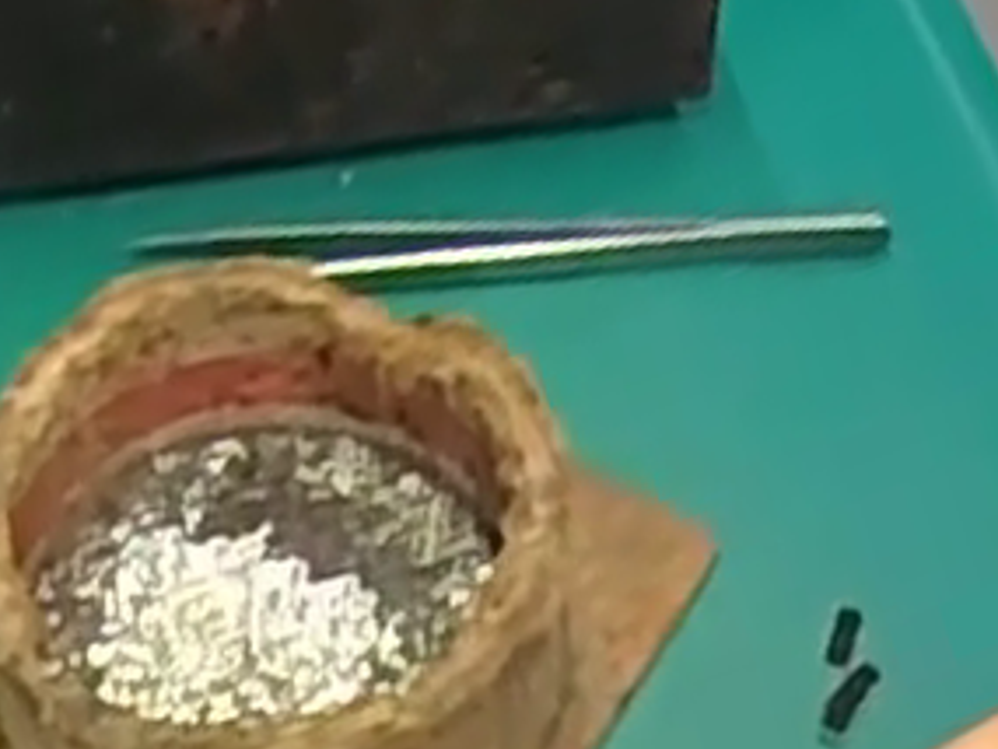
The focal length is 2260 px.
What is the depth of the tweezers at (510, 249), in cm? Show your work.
Opposite edges: (132, 258), (884, 244)
Actual size parallel to the image plane ≈ 12.8 cm
Apparent size = sqrt((884 - 132)^2 + (258 - 244)^2) = 752 px
Distance from the camera = focal length * actual size / apparent size = 2260 * 12.8 / 752 = 38.5 cm
